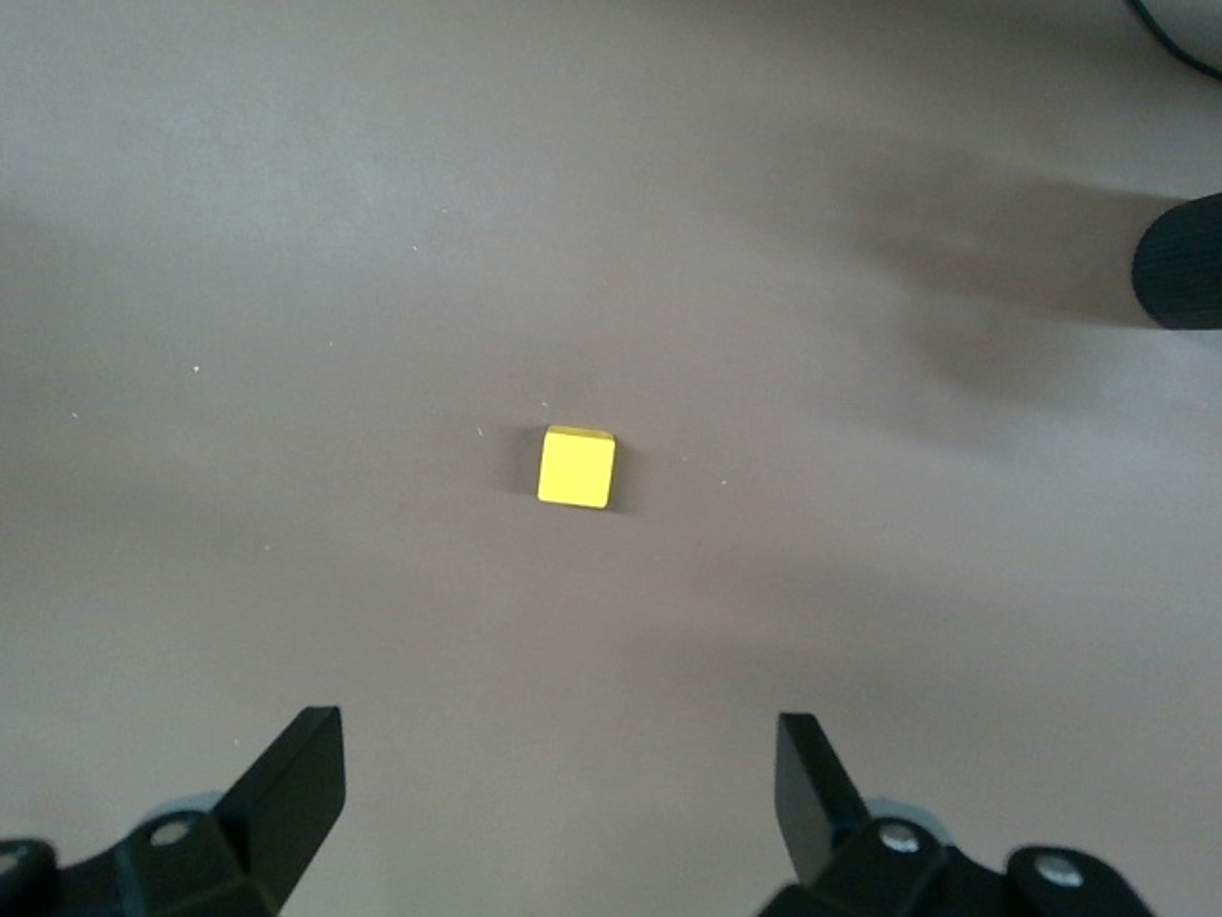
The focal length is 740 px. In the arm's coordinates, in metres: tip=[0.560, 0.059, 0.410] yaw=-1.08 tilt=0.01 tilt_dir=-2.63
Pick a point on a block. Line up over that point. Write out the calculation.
Block: at (579, 457)
Spot straight below the gripper: (595, 480)
Offset right in the image ≈ -0.010 m
Offset up in the image ≈ 0.017 m
Image right, in the arm's axes = (cos(yaw), sin(yaw)) = (cos(-1.08), sin(-1.08)) = (0.471, -0.882)
Image up, in the arm's axes = (-sin(yaw), cos(yaw)) = (0.882, 0.471)
Move = offset right × image right + offset up × image up = -0.010 × (0.471, -0.882) + 0.017 × (0.882, 0.471) = (0.010, 0.017) m
New position = tip + move = (0.560, 0.059) + (0.010, 0.017) = (0.570, 0.076) m
Distance to move = √(0.010² + 0.017²) = 0.01972 m
Lined up already (within 0.02 m)? 0.01972 < 0.02, so yes
